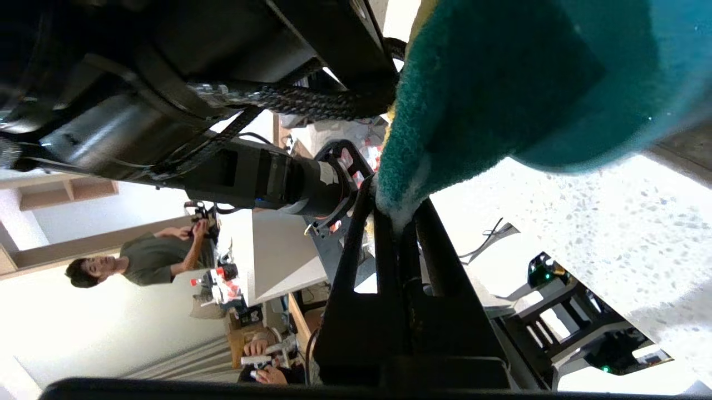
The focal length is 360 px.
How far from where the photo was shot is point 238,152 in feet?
1.266

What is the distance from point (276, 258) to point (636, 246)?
1.541 metres

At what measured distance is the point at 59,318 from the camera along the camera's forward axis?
3.023 meters

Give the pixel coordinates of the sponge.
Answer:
(490, 83)

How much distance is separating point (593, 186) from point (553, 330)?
2.540 ft

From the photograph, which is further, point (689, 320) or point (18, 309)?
point (18, 309)

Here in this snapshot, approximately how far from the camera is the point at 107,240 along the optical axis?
10.672 feet

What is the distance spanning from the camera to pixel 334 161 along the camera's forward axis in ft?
1.754

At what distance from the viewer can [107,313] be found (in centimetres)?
320.6

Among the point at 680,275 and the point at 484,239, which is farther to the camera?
the point at 484,239

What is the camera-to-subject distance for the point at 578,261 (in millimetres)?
251

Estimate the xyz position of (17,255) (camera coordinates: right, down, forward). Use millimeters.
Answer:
(-2901, 474, 2987)

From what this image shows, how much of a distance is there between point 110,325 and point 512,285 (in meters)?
3.611

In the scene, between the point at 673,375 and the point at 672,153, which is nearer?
the point at 672,153

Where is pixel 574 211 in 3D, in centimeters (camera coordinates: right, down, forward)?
(14.7, 0.8, 24.4)

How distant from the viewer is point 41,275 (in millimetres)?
2904

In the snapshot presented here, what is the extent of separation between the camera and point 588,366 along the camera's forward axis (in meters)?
0.935

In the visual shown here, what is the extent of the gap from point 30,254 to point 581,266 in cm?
408.4
